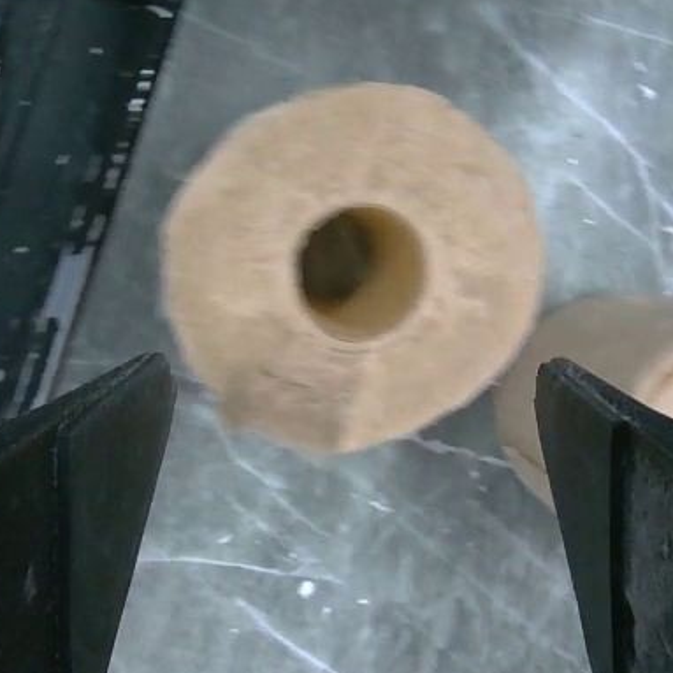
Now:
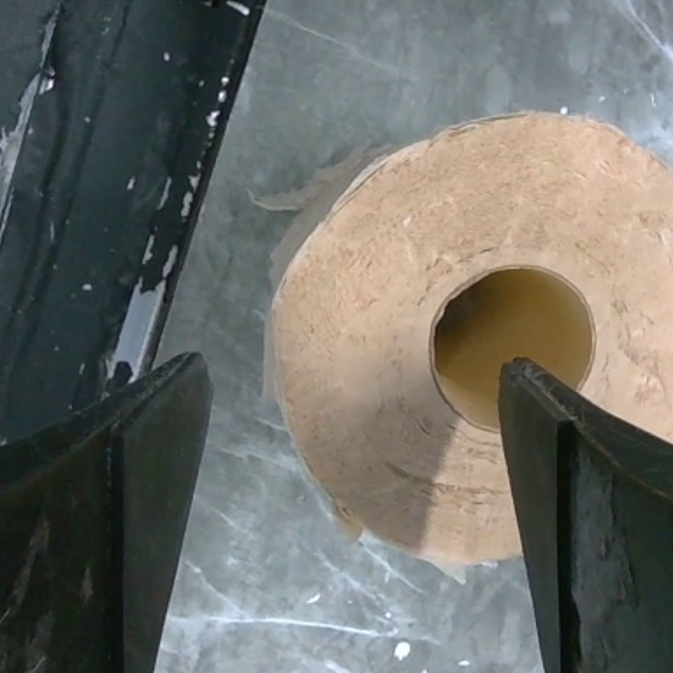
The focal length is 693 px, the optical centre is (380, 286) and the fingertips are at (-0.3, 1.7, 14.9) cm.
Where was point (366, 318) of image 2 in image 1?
[241, 243]
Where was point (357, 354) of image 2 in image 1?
[233, 272]
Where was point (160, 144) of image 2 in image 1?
[89, 126]
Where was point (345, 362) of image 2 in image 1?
[223, 279]
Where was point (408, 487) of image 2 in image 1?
[275, 387]
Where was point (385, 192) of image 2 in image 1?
[255, 142]
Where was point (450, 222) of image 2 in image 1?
[308, 167]
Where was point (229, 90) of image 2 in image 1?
[152, 81]
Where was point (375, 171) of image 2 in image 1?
[248, 126]
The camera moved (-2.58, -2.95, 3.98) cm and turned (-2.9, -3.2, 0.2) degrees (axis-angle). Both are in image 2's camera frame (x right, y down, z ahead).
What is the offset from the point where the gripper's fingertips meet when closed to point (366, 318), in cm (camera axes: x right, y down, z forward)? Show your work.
In image 1: (241, 243)
Lens distortion: small
Corrected for the turn = (241, 243) rotated by (2.9, 3.2, -0.2) degrees = (280, 209)
Shift in y = 209 - 318 = -109 px
Pixels from centre = 209 - 286 = -77 px
Depth = (focal length * move down - pixels from centre * move ahead) / shift = (693 * (-2.95) - (-77) * 3.98) / (-109) = (-2044.35 - (-306.46)) / (-109) = -1737.89 / (-109) = 15.9 cm
Right of the camera = (x - centre x) * depth / focal length = (366 - 380) * 15.9 / 693 = -0.3 cm
Down from the camera = (y - centre y) * depth / focal length = (318 - 286) * 15.9 / 693 = 0.7 cm
From the fingertips = (right, down, depth) - fingertips = (-0.3, 0.7, 15.9) - (-0.3, 1.7, 14.9) = (0.0, -1.0, 1.0) cm
Between the fingers? maybe
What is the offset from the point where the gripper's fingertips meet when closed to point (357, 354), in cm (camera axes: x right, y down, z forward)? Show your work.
In image 1: (233, 272)
Lens distortion: small
Corrected for the turn = (233, 272) rotated by (2.9, 3.2, -0.2) degrees = (273, 238)
Shift in y = 238 - 354 = -116 px
Pixels from centre = 238 - 286 = -48 px
Depth = (focal length * move down - pixels from centre * move ahead) / shift = (693 * (-2.95) - (-48) * 3.98) / (-116) = (-2044.35 - (-191.04)) / (-116) = -1853.31 / (-116) = 16.0 cm
Right of the camera = (x - centre x) * depth / focal length = (357 - 380) * 16.0 / 693 = -0.5 cm
Down from the camera = (y - centre y) * depth / focal length = (354 - 286) * 16.0 / 693 = 1.6 cm
From the fingertips = (right, down, depth) - fingertips = (-0.5, 1.6, 16.0) - (-0.3, 1.7, 14.9) = (-0.2, -0.1, 1.1) cm
Between the fingers? maybe
